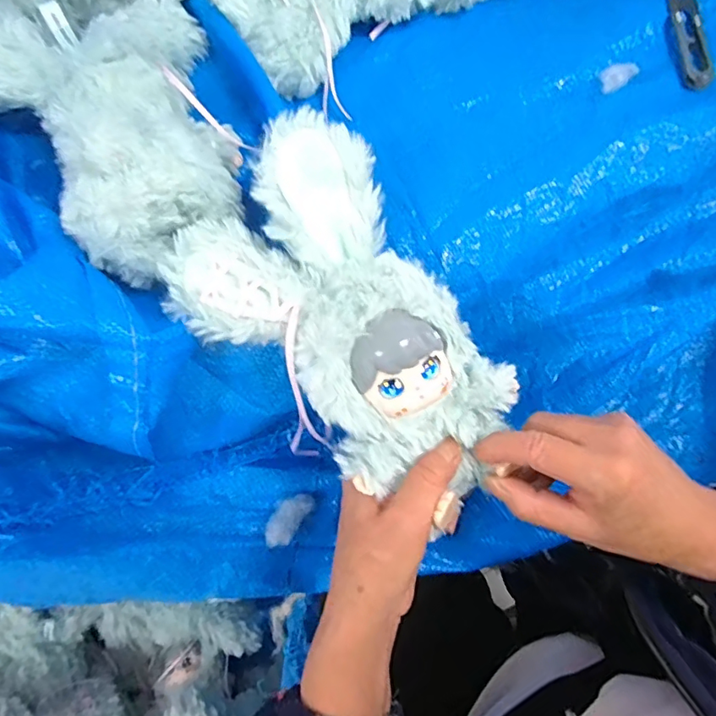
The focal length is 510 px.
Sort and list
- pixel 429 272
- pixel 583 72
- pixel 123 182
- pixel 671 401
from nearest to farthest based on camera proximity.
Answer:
pixel 123 182
pixel 429 272
pixel 583 72
pixel 671 401

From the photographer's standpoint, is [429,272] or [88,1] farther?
[88,1]

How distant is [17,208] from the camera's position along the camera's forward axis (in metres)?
0.307

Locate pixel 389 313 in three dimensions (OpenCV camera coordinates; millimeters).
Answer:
(16, -23, 262)

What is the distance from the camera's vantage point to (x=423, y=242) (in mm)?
326

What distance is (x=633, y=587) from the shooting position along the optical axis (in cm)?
30.0

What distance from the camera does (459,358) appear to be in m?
0.281

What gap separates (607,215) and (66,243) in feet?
1.135

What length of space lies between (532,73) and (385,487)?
0.310 metres

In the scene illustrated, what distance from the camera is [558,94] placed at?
0.357m

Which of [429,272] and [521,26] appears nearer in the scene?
[429,272]

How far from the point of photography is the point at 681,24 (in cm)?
36.8

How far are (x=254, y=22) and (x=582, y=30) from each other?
9.53 inches

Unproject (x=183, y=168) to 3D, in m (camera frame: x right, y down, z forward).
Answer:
(-0.093, -0.101, 0.269)

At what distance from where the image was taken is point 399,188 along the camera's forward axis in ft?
1.099

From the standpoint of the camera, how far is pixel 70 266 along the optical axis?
272 millimetres

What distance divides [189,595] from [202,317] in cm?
19.9

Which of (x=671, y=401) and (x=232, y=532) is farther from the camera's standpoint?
(x=671, y=401)

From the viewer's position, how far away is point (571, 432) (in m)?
0.270

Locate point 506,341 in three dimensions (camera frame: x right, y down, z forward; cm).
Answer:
(12.0, -1.4, 40.9)

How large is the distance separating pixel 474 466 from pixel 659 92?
0.293m

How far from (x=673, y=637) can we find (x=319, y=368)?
0.229 m

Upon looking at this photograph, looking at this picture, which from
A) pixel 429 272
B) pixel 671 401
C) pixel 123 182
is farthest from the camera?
pixel 671 401
